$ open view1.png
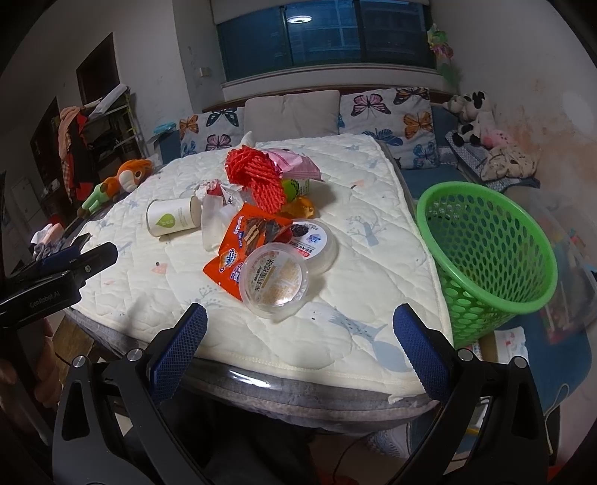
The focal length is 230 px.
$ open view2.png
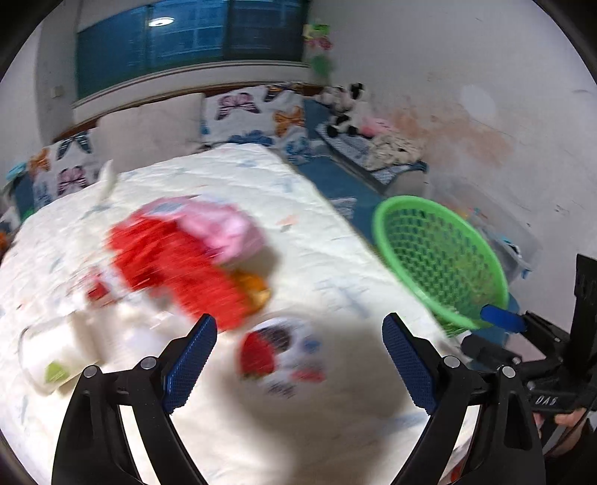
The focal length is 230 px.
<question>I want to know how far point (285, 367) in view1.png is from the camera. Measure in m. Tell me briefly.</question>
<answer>Maybe 0.175 meters.</answer>
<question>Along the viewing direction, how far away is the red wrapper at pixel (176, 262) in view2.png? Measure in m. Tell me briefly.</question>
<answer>About 0.133 meters from the camera.</answer>
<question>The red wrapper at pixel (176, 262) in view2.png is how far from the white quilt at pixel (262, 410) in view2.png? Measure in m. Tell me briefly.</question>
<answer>approx 0.127 meters</answer>
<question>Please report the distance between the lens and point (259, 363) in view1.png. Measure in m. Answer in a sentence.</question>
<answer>I'd say 0.179 meters.</answer>
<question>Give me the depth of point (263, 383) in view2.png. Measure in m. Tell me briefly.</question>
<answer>0.147 meters or so.</answer>
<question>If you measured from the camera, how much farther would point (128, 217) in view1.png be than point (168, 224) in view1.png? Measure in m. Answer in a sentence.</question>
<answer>Point (128, 217) in view1.png is 0.139 meters farther back.</answer>
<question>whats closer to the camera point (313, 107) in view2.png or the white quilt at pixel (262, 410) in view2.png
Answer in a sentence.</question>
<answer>It's the white quilt at pixel (262, 410) in view2.png.</answer>
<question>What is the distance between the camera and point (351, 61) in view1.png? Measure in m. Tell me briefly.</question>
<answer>Around 1.584 meters.</answer>
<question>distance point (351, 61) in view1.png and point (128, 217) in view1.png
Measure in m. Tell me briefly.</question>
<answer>Best guess: 2.136 meters.</answer>
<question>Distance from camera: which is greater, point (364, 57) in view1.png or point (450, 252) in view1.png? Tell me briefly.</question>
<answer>Point (364, 57) in view1.png, I'd say.</answer>
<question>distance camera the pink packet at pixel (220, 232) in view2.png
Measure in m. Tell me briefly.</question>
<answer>0.165 meters, roughly.</answer>
